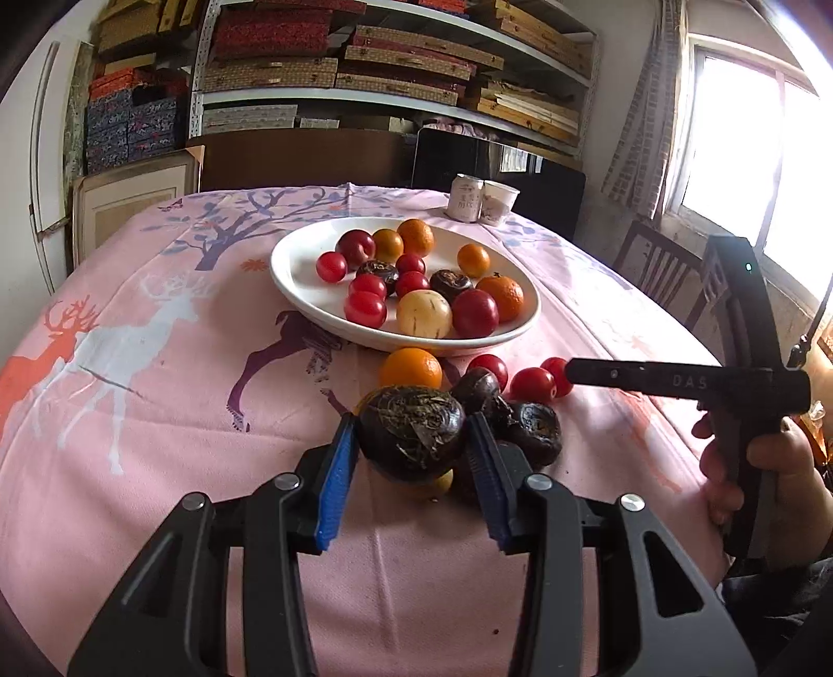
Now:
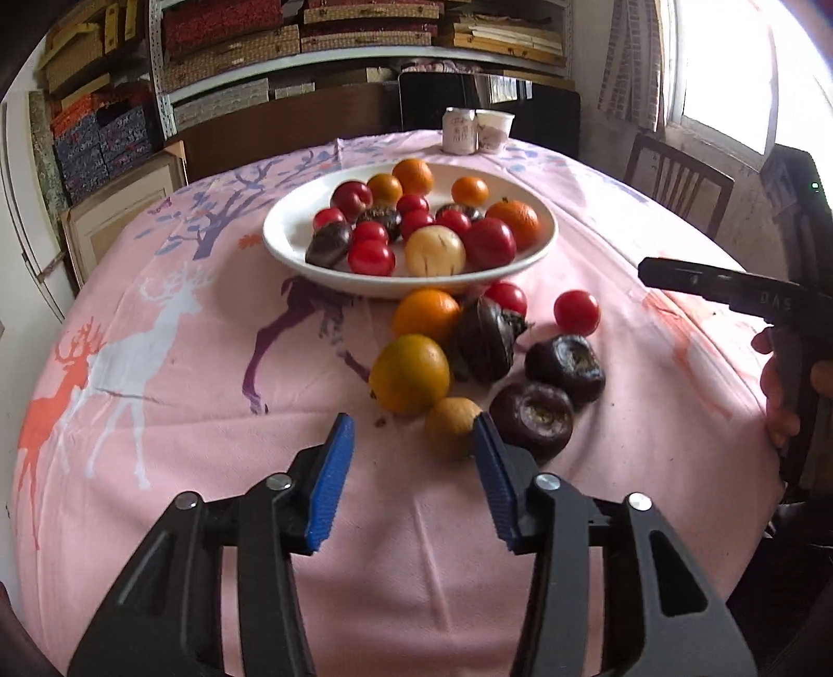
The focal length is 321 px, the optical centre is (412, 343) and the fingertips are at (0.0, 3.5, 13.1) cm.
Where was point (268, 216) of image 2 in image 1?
[276, 247]
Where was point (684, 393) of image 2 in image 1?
[638, 467]
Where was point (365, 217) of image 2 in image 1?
[366, 268]
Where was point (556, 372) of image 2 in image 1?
[519, 433]
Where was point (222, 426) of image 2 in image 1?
[202, 434]
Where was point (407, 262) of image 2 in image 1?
[398, 319]
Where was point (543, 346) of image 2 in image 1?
[510, 409]
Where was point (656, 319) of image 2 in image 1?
[620, 400]
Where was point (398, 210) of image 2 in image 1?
[397, 267]
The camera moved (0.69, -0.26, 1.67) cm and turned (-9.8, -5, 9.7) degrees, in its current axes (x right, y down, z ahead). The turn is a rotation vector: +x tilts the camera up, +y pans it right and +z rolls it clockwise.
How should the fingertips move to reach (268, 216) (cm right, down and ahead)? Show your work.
In image 1: (276, 247)
Lens distortion: too large to triangulate
Depth: about 24.4 cm
Right of the camera: about -12.5 cm
Down from the camera: about -11.0 cm
From the fingertips = (right, down, depth) - fingertips = (-12.5, -11.0, 24.4) - (0.0, 3.5, 13.1) = (-12.5, -14.5, 11.3) cm
Between the fingers? no
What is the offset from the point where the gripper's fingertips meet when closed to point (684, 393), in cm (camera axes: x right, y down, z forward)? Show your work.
In image 1: (638, 467)
Lens distortion: too large to triangulate
Depth: about 14.7 cm
Right of the camera: about 17.3 cm
Down from the camera: about 3.2 cm
From the fingertips = (right, down, depth) - fingertips = (17.3, 3.2, 14.7) - (0.0, 3.5, 13.1) = (17.3, -0.3, 1.6) cm
Between the fingers? no
